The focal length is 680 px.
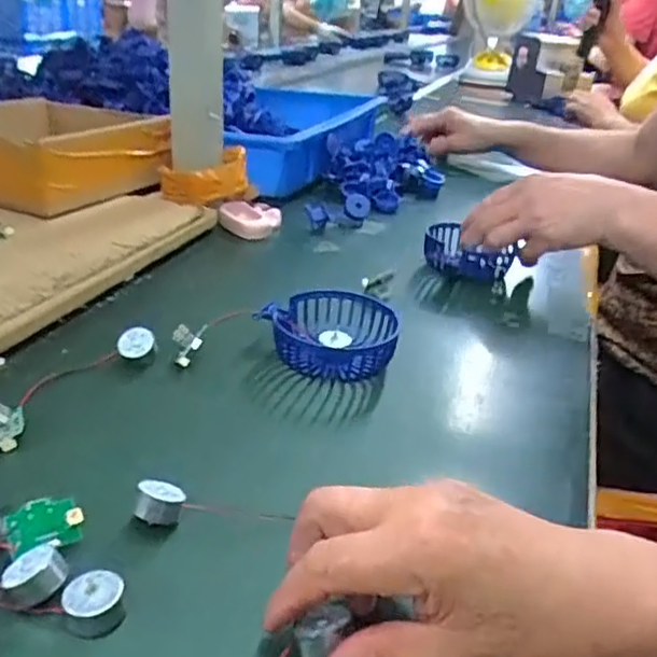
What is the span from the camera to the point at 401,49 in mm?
2162

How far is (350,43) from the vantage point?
1.943 metres

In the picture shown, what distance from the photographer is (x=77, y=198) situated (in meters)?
0.632

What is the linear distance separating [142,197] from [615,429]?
0.564 meters

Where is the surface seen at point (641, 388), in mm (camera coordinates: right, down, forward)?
(336, 64, 727)

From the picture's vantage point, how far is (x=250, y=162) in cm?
74.7

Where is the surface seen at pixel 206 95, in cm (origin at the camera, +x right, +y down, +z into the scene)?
(-12.0, -22.9, 66.5)

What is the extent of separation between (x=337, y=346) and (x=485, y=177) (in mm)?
635

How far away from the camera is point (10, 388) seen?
1.425ft

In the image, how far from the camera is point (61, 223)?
0.600 m

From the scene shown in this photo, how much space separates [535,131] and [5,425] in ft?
2.611

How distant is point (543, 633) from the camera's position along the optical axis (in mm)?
242

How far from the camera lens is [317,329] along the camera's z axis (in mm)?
519

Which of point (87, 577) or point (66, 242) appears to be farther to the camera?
point (66, 242)

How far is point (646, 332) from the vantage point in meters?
0.754

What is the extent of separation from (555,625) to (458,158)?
843 millimetres

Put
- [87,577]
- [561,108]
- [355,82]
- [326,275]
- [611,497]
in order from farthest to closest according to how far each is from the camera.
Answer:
[355,82], [561,108], [611,497], [326,275], [87,577]

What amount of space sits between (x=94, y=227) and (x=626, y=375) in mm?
567

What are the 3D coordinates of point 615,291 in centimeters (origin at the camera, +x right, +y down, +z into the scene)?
(34.6, -4.5, 81.7)

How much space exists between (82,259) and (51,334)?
7.9cm

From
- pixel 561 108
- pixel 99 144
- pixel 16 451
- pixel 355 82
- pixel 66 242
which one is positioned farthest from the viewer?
pixel 355 82

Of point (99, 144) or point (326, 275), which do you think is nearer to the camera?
point (99, 144)

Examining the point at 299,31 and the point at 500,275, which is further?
the point at 299,31
